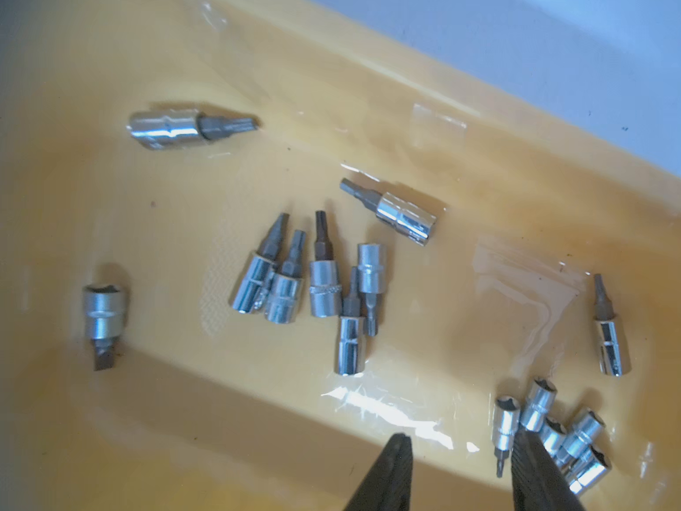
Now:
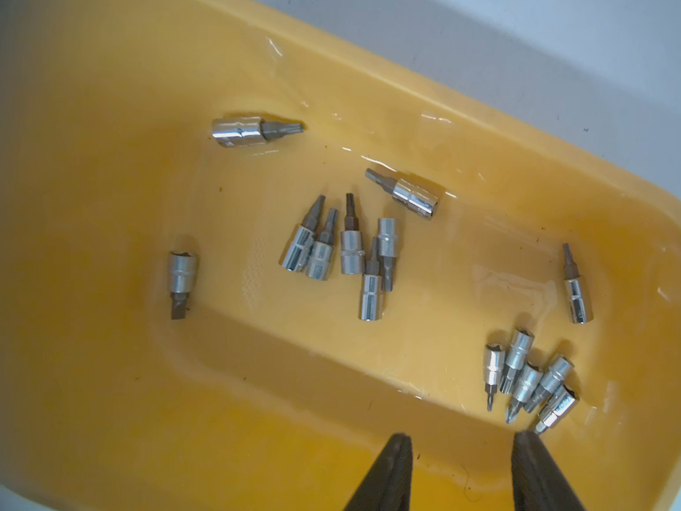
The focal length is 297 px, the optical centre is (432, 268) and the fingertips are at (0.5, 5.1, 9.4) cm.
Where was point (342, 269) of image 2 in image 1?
[311, 311]
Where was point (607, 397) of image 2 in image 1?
[644, 461]
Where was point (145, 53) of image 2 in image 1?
out of view
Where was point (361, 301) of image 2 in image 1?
[338, 350]
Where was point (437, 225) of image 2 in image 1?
[434, 251]
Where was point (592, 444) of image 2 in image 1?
out of view
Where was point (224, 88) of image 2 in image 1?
[148, 73]
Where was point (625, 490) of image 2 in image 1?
out of view
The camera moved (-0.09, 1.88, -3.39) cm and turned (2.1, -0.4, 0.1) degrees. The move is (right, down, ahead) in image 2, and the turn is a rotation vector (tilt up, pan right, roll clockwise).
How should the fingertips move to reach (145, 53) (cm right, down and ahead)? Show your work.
Same point in image 1: out of view, so can't triangulate
Depth by eye ≈ 10.7 cm
Right of the camera ≈ -10.4 cm
Down from the camera ≈ -7.3 cm
Offset = (right, down, depth) − fingertips = (-10.4, -7.3, 10.7) − (0.5, 5.1, 9.4) = (-10.9, -12.4, 1.3) cm
If I closed now, would that point be between the fingertips? no
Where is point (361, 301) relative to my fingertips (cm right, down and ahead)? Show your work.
Same point in image 1: (338, 350)
Lens distortion: small
With the camera's turn undone = (338, 350) rotated by (-2.1, 0.4, -0.1) degrees = (339, 362)
Disparity in y = 362 − 301 = 61 px
Pixels from centre = 362 − 268 = 94 px
Depth = (focal length × move down − pixels from centre × move ahead) ÷ disparity = (297 × 1.88 − 94 × (-3.39)) ÷ 61 = (558.36 − (-318.66)) ÷ 61 = 877.02 ÷ 61 = 14.4 cm
Right of the camera = (x − centre x) × depth ÷ focal length = (361 − 432) × 14.4 ÷ 297 = -3.4 cm
Down from the camera = (y − centre y) × depth ÷ focal length = (301 − 268) × 14.4 ÷ 297 = 1.6 cm
Offset = (right, down, depth) − fingertips = (-3.4, 1.6, 14.4) − (0.5, 5.1, 9.4) = (-3.9, -3.5, 5.0) cm
If I closed now, would that point be between the fingertips? no
